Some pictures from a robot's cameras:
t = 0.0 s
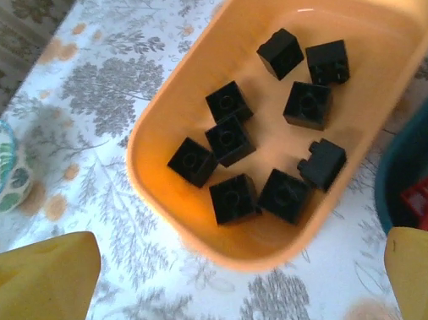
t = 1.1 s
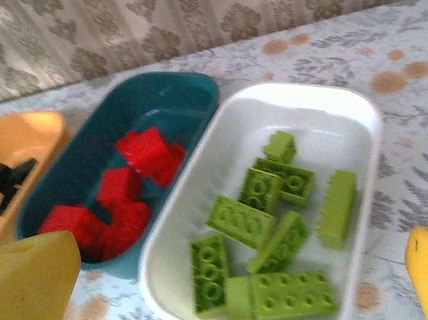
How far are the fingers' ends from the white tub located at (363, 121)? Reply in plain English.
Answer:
Distance from the fingertips to the white tub located at (363, 121): 264 millimeters.
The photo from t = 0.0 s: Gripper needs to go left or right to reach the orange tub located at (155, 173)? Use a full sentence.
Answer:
Aligning the TCP with the orange tub located at (155, 173) requires a shift to the left.
